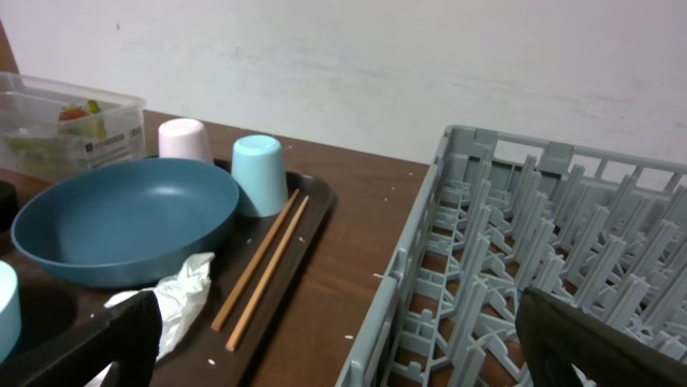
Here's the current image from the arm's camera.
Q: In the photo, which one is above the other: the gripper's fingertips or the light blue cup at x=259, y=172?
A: The light blue cup at x=259, y=172 appears above the gripper's fingertips in the photo.
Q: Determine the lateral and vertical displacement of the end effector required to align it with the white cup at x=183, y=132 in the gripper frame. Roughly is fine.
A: To line the gripper up with the white cup at x=183, y=132 in its own frame, it should move 20 centimetres left and 4 centimetres down.
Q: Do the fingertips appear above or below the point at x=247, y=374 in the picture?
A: In the picture, the fingertips are above the point at x=247, y=374.
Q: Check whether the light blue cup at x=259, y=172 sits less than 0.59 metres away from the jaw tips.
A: Yes.
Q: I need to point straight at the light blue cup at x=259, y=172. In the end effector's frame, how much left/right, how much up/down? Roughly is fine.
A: The in-plane displacement from the gripper axis to the light blue cup at x=259, y=172 amounts to 10 centimetres left and 8 centimetres down.
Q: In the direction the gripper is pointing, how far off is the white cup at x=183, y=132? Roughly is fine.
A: Roughly 36 centimetres.
